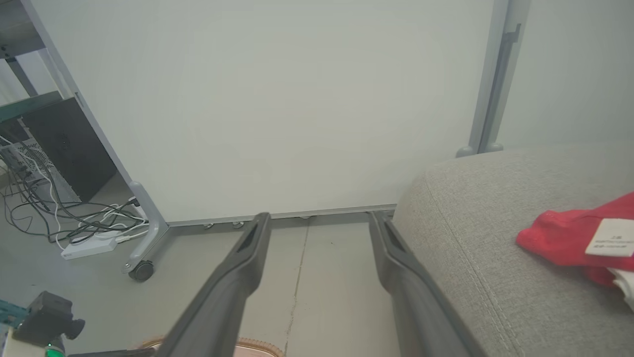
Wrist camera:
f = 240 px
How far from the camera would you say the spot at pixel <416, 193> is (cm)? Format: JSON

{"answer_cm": 35.5}

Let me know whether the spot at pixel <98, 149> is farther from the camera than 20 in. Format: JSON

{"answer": true}

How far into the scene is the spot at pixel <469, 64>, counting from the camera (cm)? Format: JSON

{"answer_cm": 51.6}

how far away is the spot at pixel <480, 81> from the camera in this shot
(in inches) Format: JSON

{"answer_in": 21.0}

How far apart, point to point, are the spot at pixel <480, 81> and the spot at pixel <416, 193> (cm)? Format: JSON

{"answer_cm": 38.3}

